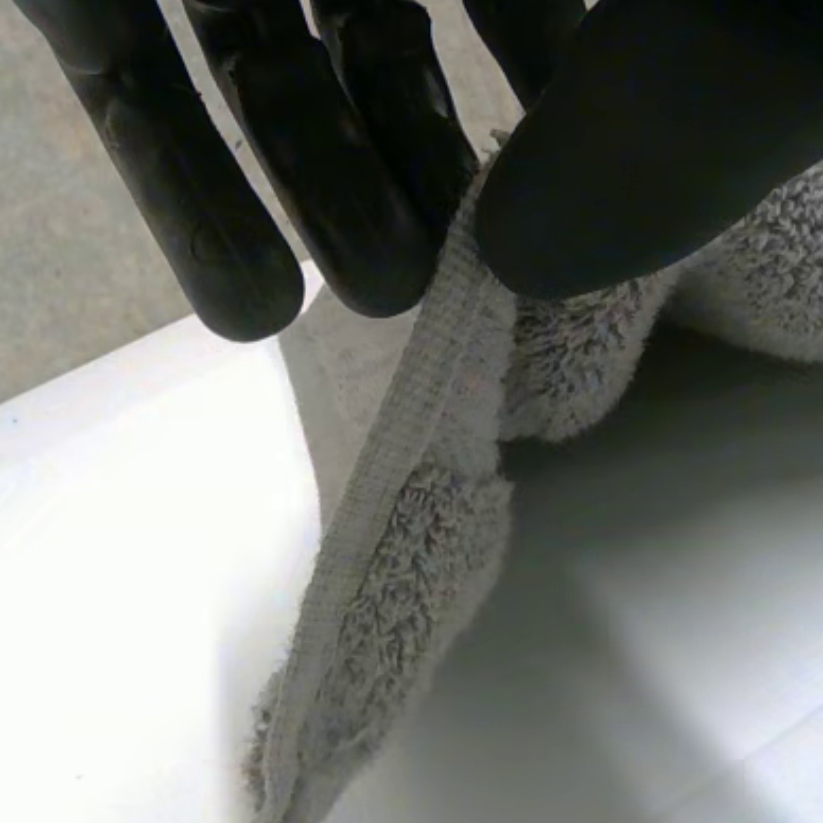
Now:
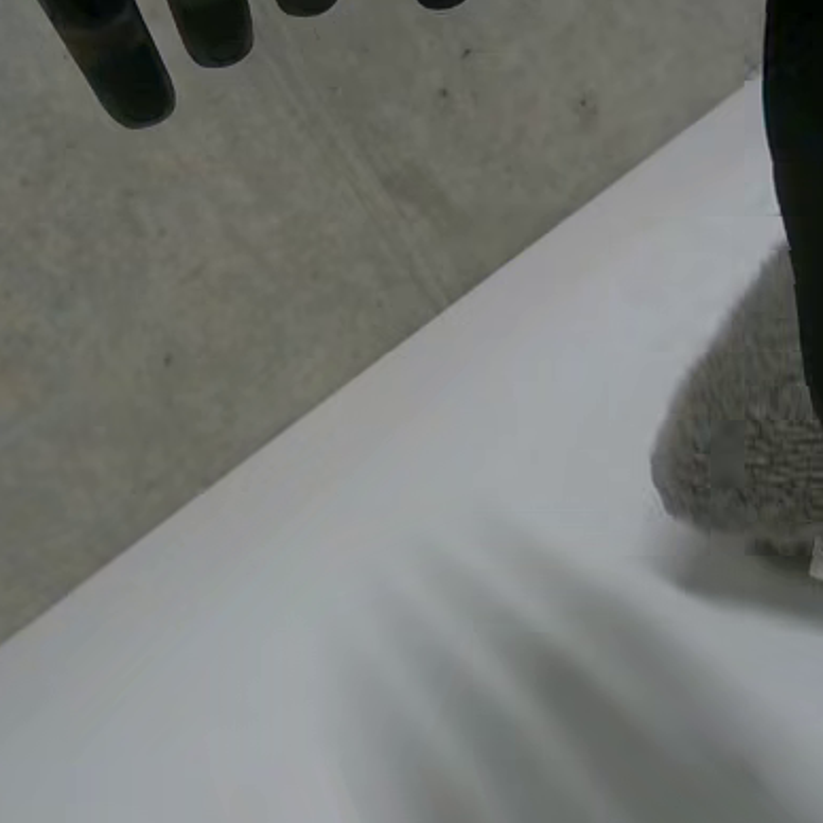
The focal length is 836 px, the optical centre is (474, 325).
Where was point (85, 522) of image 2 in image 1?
[129, 290]
